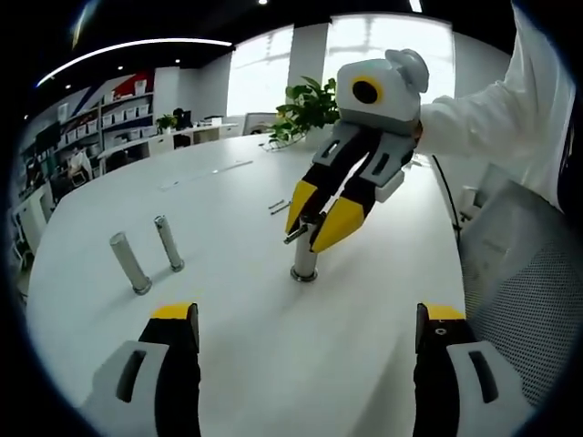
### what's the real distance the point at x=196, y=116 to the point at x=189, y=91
2.8ft

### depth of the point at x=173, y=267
0.6ft

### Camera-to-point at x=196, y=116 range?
14.0ft

